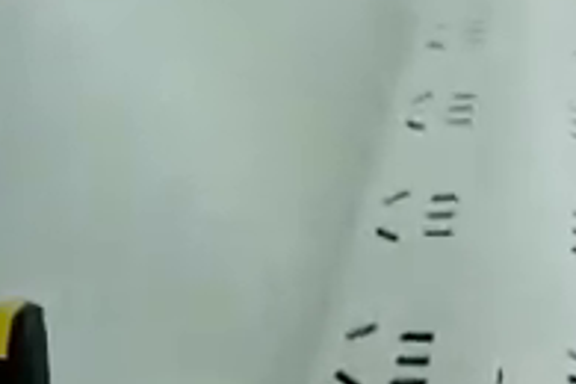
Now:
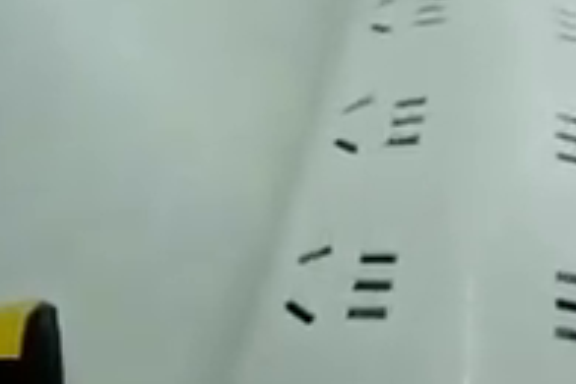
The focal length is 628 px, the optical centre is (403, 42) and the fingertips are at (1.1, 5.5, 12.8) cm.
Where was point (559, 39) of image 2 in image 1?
[573, 76]
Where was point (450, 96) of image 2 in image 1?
[482, 126]
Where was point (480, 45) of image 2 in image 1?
[507, 80]
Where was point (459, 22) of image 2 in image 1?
[489, 58]
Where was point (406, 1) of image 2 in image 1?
[442, 40]
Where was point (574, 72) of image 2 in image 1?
out of view
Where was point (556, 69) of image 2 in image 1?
[570, 102]
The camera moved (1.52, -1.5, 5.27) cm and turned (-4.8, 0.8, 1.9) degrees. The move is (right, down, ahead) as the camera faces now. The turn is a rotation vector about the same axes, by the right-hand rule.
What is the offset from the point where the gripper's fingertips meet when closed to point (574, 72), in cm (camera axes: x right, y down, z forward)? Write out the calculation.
Same point in image 1: out of view, so can't triangulate
Depth ≈ 17.1 cm
Right of the camera ≈ 4.8 cm
Down from the camera ≈ 0.9 cm
From the fingertips = (right, down, depth) - fingertips = (4.8, 0.9, 17.1) - (1.1, 5.5, 12.8) = (3.7, -4.6, 4.3) cm
Would the fingertips close on that exact spot? no
